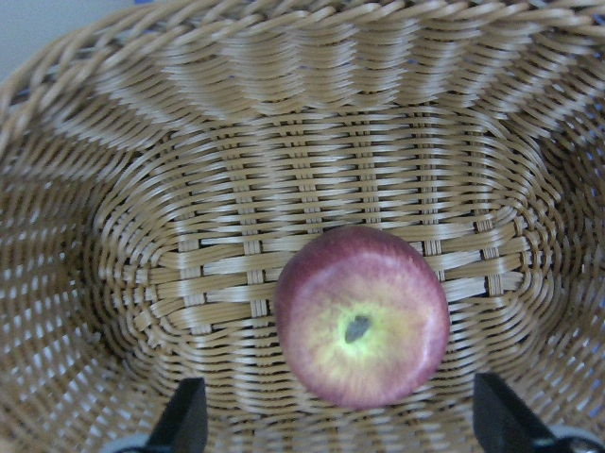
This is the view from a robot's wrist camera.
Q1. How far above or below the gripper's pointing line is the apple at (362, 314) in the wrist camera image? A rough figure will do.
A1. Just 2cm up.

Q2. Is the apple at (362, 314) located at the right of the gripper, in this picture?
A2. yes

Q3. Depth reading at the apple at (362, 314)? A rough figure will do.
A3. Approximately 17cm.

